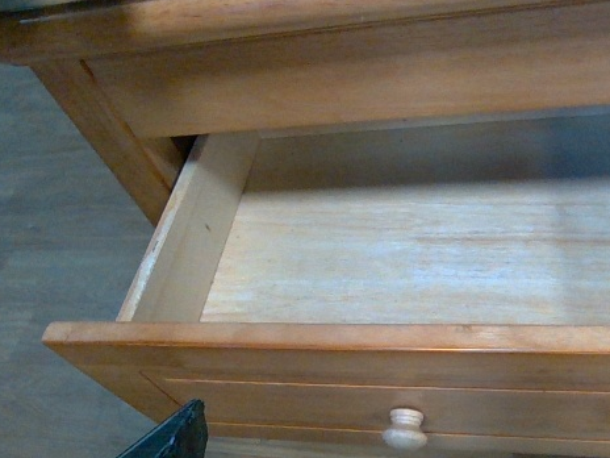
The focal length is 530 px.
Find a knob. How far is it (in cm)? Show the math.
Pixel: (405, 428)
Endpoints: (404, 408), (404, 449)
Size in pixels = 449 − 408 = 41 px
Real size ≈ 2.2 cm
Depth = focal length × real size ÷ size in pixels = 530 × 2.2 ÷ 41 = 28.4 cm
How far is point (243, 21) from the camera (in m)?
0.258
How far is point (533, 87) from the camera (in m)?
0.285
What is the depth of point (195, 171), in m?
0.385
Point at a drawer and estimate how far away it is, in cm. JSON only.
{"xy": [446, 349], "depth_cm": 23.0}
